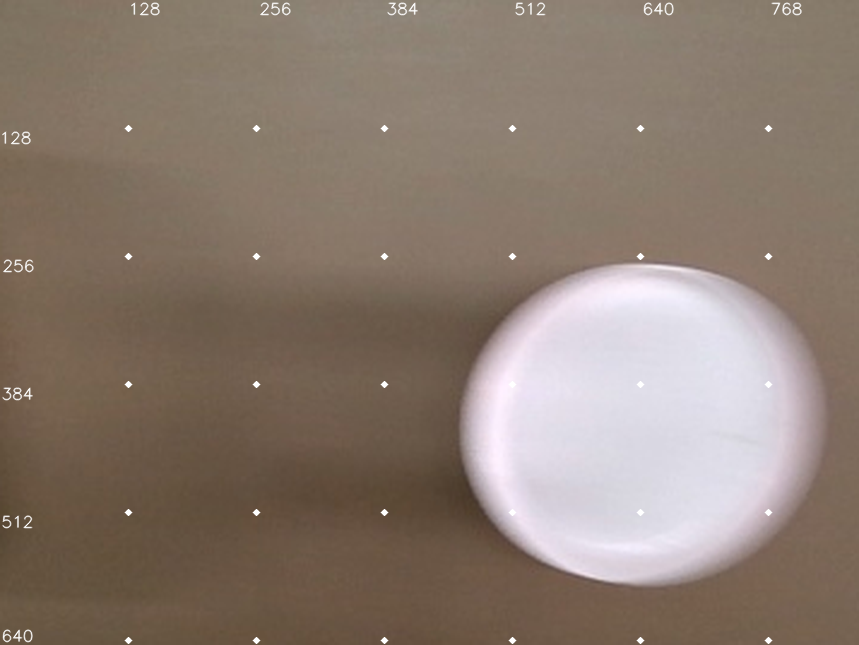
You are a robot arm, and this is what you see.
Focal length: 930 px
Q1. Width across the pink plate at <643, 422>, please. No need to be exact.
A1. 21 centimeters, roughly.

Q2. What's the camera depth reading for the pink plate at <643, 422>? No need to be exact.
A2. Depth: 54 centimeters.

